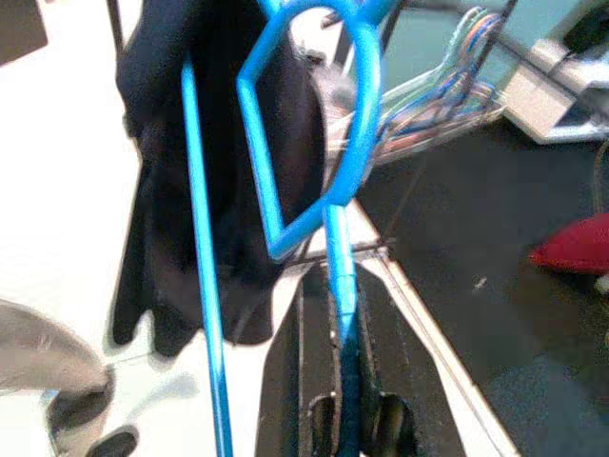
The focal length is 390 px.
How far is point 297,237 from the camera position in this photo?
0.118 metres

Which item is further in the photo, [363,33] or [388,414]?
[363,33]

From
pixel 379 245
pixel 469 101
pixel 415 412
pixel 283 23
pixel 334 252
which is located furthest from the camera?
pixel 379 245

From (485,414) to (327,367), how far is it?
113.1 centimetres

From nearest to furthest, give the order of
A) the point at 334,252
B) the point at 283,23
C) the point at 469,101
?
the point at 334,252, the point at 283,23, the point at 469,101

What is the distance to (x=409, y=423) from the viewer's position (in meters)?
0.063

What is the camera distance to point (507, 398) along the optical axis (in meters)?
1.024

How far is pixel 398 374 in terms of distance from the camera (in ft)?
0.224

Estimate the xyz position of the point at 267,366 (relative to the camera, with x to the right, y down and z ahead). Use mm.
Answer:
(-7, 27, 73)

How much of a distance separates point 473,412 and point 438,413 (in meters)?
1.110

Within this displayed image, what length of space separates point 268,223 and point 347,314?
0.071 m

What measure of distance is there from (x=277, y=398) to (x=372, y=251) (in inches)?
48.20

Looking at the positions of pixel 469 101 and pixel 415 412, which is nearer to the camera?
pixel 415 412

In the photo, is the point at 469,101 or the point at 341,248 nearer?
the point at 341,248

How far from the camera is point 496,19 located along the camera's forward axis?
0.529 m

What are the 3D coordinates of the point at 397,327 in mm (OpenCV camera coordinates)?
(19, 21, 77)

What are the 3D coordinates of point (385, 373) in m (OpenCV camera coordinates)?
(0.014, 0.026, 0.068)

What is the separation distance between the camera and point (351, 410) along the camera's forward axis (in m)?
0.072

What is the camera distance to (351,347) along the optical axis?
0.075m

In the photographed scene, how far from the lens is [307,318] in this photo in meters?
0.077

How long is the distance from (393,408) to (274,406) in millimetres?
20

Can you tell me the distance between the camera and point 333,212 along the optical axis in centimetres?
9.2
